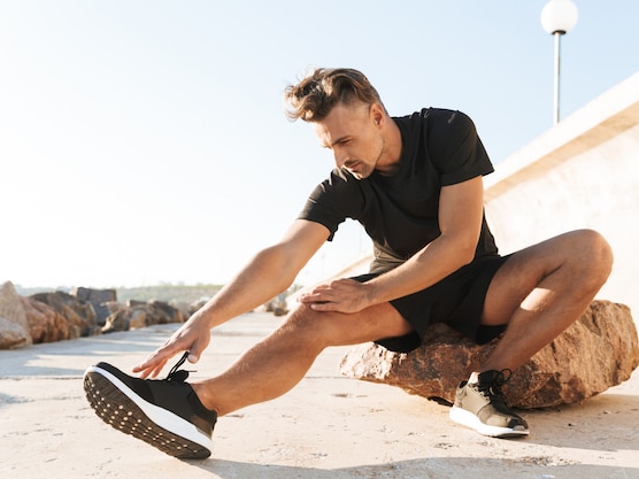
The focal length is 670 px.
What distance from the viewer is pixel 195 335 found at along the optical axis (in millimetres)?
2068

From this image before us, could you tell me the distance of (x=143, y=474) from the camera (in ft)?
5.76

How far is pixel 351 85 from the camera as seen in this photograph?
8.02ft

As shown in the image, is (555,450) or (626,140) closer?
(555,450)

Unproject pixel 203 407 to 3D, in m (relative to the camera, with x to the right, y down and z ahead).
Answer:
(-0.33, 0.48, 1.94)

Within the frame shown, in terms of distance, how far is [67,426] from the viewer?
241 centimetres

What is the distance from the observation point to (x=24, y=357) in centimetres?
528

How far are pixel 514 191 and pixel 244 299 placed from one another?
5.66 metres

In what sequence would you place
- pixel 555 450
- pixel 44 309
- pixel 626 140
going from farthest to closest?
pixel 44 309, pixel 626 140, pixel 555 450

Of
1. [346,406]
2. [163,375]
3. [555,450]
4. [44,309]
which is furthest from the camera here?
[44,309]

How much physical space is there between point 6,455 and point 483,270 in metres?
1.73

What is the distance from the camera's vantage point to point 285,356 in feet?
7.08

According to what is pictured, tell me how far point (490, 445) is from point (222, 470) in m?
0.83

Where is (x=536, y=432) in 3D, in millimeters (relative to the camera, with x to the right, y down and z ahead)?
(744, 663, 2295)

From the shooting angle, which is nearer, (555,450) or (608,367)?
(555,450)

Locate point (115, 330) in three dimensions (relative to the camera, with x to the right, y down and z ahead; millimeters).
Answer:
(-3464, 1542, 11517)

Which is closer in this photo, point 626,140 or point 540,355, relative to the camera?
point 540,355

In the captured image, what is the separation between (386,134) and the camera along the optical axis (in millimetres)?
2542

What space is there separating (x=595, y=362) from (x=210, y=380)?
1713 mm

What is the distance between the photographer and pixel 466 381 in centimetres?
246

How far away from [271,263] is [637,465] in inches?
51.6

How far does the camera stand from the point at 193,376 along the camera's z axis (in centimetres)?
408

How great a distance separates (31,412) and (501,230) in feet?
20.3
